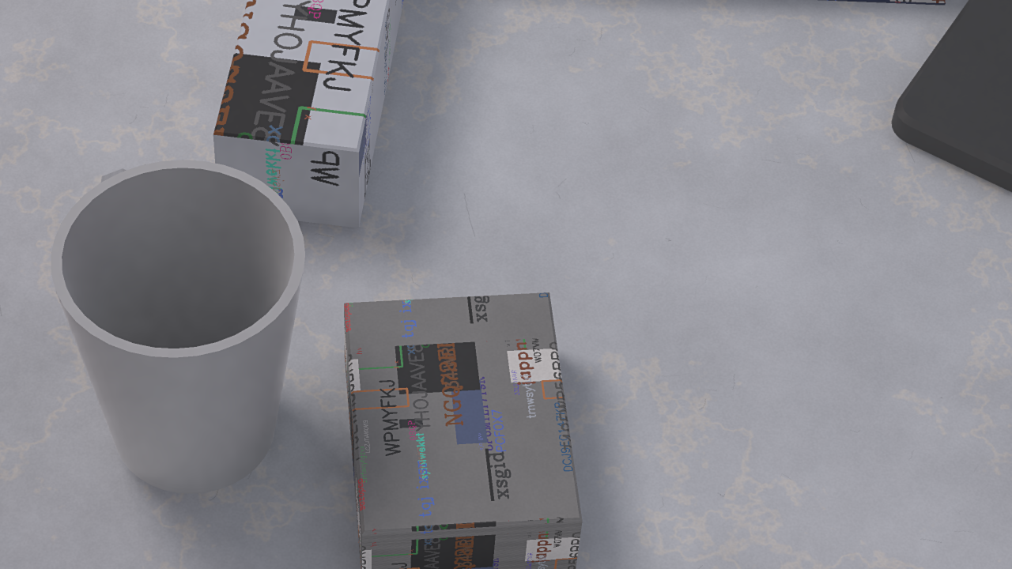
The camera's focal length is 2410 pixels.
Prompt: whether the surface at (x=277, y=328) is farther from the viewer than the surface at (x=312, y=231)
A) Yes B) No
Response: B

Prompt: Depth estimate for the box at (x=460, y=435), please.
A) 27.6 inches B) 4.7 inches C) 8.5 inches D) 15.3 inches
Response: A

Prompt: The surface at (x=706, y=434) — depth?
A) 29.1 inches B) 43.6 inches
Response: A

Prompt: Let me know the depth of the surface at (x=24, y=86).
A) 16.0 inches B) 32.0 inches C) 64.3 inches
Response: B

